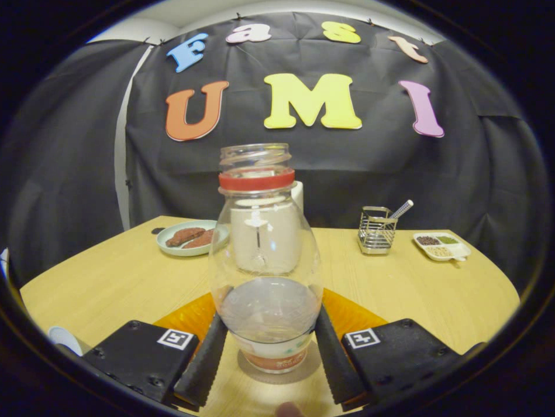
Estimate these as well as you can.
What distance is the surface at (420, 178) from the camera at? Use a full sentence.

The distance between the camera and the surface at (420, 178) comes out to 540 millimeters.

Report the depth value at the surface at (229, 318). Use a full sentence.

The range from the camera to the surface at (229, 318) is 86 millimeters.

How much distance separates the camera from the surface at (302, 90)? Use a full sentence.

The z-distance from the camera to the surface at (302, 90) is 571 millimeters.

I want to know how far the surface at (431, 214) is from the surface at (299, 132). Use a full sentence.

The surface at (431, 214) and the surface at (299, 132) sit about 599 millimeters from each other.

From this vantage point, how far off is the surface at (299, 132)? Use a full sentence.

Measured from the camera, the surface at (299, 132) is 601 millimeters away.

what is distance of the surface at (431, 214) to the camera
Use a full sentence.

The range from the camera to the surface at (431, 214) is 551 millimeters.

Checking: how far is the surface at (420, 178) from the surface at (409, 215)? Use a full sentence.

The segment joining the surface at (420, 178) and the surface at (409, 215) has a length of 159 millimeters.

I'd like the distance from the camera to the surface at (252, 138). Use a full sentence.

Seen from the camera, the surface at (252, 138) lies at a depth of 641 millimeters.

